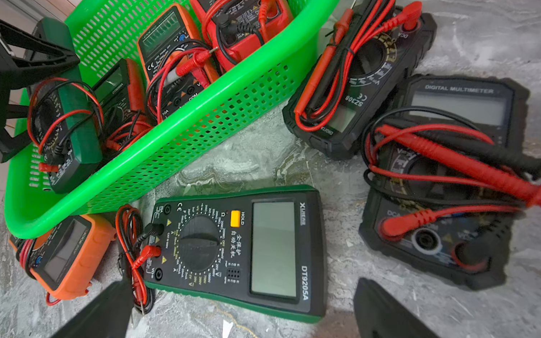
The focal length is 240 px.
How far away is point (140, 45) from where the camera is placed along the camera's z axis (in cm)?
29.6

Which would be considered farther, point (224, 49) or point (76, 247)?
point (76, 247)

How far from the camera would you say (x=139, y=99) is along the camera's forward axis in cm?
29.8

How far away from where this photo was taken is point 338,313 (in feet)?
0.61

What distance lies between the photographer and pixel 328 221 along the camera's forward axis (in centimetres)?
20.5

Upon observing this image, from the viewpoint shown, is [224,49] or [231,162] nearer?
[224,49]

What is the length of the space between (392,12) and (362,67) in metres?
0.04

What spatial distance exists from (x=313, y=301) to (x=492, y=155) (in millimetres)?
128

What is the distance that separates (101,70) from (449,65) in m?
0.43

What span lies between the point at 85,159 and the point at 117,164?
0.186 feet

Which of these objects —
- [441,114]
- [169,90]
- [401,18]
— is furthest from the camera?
[169,90]

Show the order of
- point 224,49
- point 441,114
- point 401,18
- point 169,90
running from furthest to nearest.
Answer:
point 169,90 → point 224,49 → point 401,18 → point 441,114

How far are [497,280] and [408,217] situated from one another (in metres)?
0.04

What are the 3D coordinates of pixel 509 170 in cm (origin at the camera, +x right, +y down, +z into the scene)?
(12.2, 0.0, 13.8)

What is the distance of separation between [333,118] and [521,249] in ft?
0.43

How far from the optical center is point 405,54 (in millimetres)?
185

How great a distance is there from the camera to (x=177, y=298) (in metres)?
0.24

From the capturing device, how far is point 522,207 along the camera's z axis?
133 mm

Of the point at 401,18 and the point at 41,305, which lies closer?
the point at 401,18

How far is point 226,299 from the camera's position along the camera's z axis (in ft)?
0.63

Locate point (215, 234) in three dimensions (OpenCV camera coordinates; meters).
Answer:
(-0.049, 0.053, 0.210)

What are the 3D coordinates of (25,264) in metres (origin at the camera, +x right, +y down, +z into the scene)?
(-0.279, 0.102, 0.251)

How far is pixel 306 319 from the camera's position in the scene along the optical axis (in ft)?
0.56
